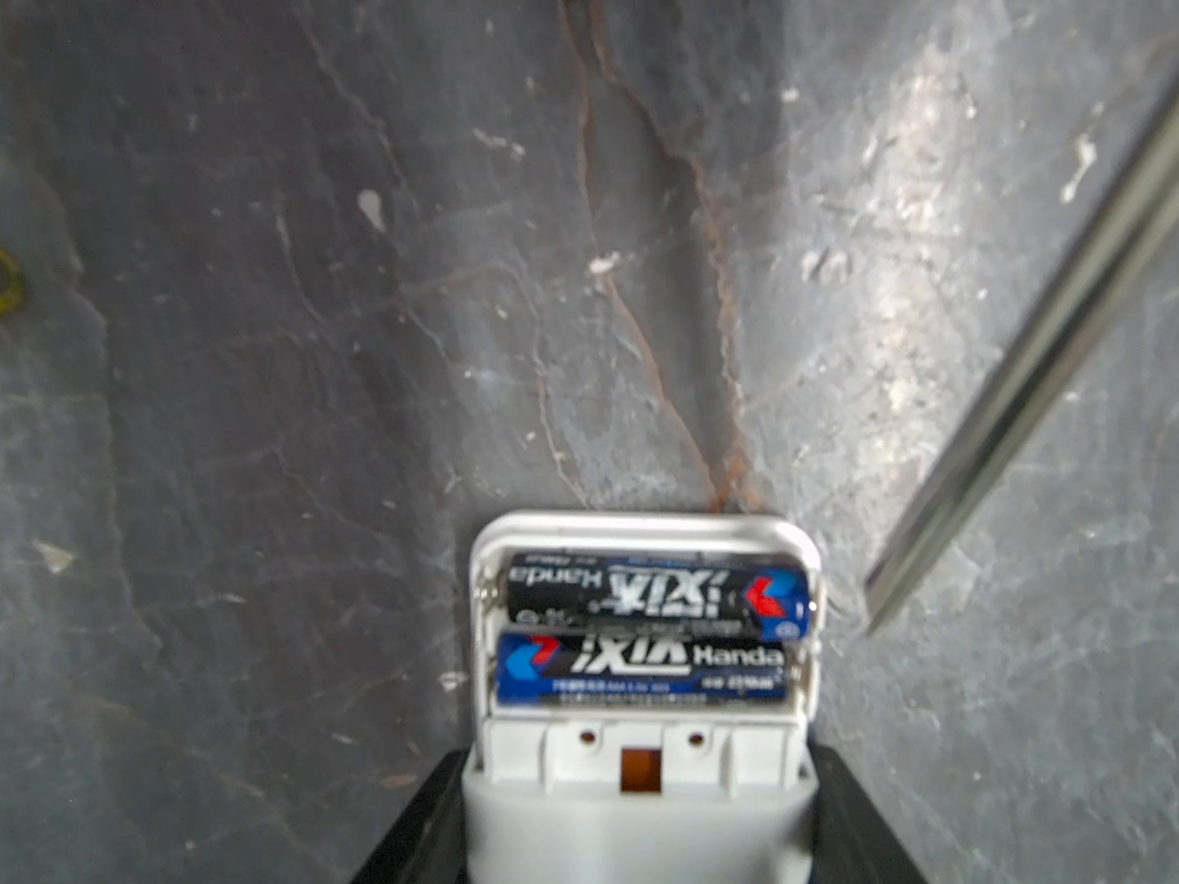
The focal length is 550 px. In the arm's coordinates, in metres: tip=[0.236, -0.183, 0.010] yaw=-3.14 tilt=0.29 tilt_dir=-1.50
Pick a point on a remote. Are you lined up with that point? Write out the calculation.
Remote: pixel (643, 855)
Where the gripper would land: (632, 789)
Gap right in the image ≈ 0.001 m
Gap up in the image ≈ 0.002 m
Image right, in the arm's axes = (cos(yaw), sin(yaw)) = (cos(-3.14), sin(-3.14)) = (-1.000, -0.002)
Image up, in the arm's axes = (-sin(yaw), cos(yaw)) = (0.002, -1.000)
Move = gap right × image right + gap up × image up = 0.001 × (-1.000, -0.002) + 0.002 × (0.002, -1.000) = (-0.001, -0.002) m
New position = tip + move = (0.236, -0.183) + (-0.001, -0.002) = (0.235, -0.185) m
Distance to move = √((-0.001)² + (-0.002)²) = 0.002 m
Lined up (within 0.02 m)? 0.002 < 0.02, so yes
